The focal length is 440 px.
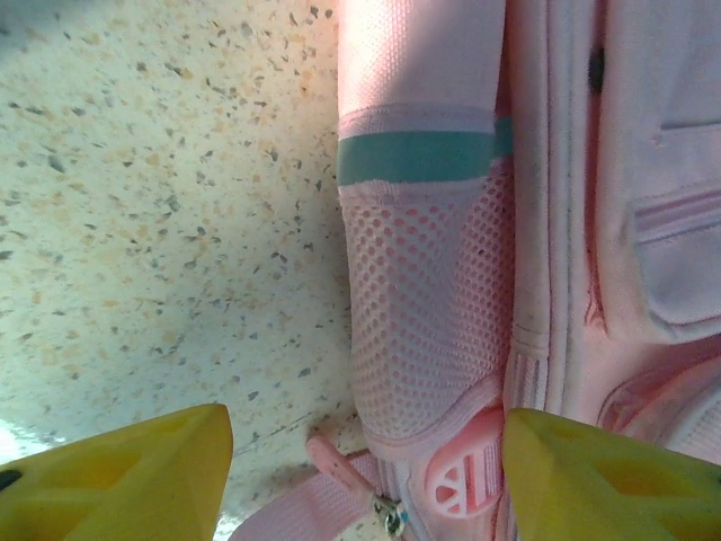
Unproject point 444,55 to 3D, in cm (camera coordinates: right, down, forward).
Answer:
(1.8, -4.7, 9.6)

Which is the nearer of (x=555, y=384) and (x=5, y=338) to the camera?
(x=5, y=338)

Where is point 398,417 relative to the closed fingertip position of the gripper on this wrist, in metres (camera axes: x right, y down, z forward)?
(0.009, 0.006, 0.028)

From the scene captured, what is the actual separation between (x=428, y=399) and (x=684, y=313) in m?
0.082

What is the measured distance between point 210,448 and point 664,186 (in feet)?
0.449

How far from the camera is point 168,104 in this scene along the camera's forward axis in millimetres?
115

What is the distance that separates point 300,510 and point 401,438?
59 millimetres

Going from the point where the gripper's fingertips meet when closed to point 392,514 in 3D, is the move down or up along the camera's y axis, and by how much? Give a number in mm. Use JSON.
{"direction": "down", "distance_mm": 44}

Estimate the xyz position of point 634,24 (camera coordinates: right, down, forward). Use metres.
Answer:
(0.068, -0.061, 0.107)

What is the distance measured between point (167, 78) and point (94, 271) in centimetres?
5.4

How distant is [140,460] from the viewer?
6.9 cm

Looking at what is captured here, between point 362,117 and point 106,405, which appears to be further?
point 106,405

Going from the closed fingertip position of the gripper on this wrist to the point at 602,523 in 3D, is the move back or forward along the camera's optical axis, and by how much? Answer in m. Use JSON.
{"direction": "back", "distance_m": 0.037}

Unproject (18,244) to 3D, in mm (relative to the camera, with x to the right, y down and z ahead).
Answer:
(-84, -6, 106)

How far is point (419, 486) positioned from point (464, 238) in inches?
3.26

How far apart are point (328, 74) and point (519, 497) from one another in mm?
123

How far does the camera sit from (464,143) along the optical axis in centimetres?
10.3

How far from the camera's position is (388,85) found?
0.097 metres

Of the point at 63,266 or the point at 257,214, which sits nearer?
the point at 63,266

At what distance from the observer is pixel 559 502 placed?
67mm

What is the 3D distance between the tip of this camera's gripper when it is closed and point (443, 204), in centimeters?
5.5

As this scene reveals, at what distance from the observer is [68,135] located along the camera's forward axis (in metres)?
0.107

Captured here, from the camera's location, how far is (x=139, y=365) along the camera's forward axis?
4.93 inches

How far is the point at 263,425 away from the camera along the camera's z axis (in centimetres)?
14.8

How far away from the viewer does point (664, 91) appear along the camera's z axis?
11.9 centimetres
